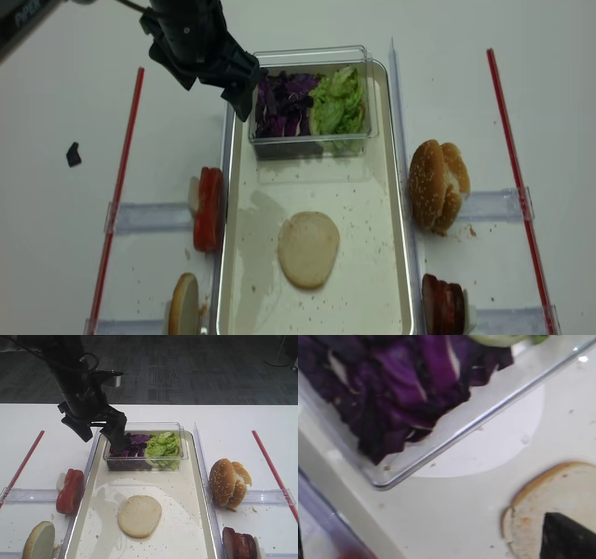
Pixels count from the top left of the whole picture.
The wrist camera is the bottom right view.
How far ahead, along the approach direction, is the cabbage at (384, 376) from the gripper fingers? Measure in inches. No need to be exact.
3 inches
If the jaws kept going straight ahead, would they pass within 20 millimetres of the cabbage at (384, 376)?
No
